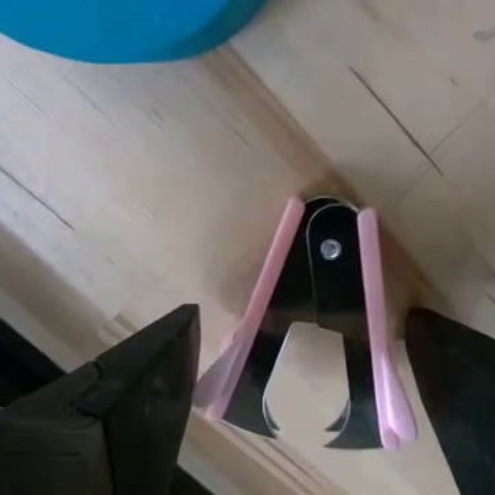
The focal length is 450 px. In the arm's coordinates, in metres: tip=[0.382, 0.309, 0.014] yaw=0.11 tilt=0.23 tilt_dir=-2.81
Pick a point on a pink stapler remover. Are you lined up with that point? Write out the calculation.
Pink stapler remover: pixel (321, 277)
Where the gripper would land: (318, 329)
Gap right in the image ≈ 0.002 m
Gap up in the image ≈ 0.022 m
Image right, in the arm's axes = (cos(yaw), sin(yaw)) = (cos(0.11), sin(0.11)) = (0.994, 0.110)
Image up, in the arm's axes = (-sin(yaw), cos(yaw)) = (-0.110, 0.994)
Move = gap right · image right + gap up · image up = 0.002 · (0.994, 0.110) + 0.022 · (-0.110, 0.994) = (0.000, 0.022) m
New position = tip + move = (0.382, 0.309) + (0.000, 0.022) = (0.382, 0.331) m
Length of the move = √(0.000² + 0.022²) = 0.022 m
Lined up (within 0.02 m)? 0.022 ≥ 0.02, so no
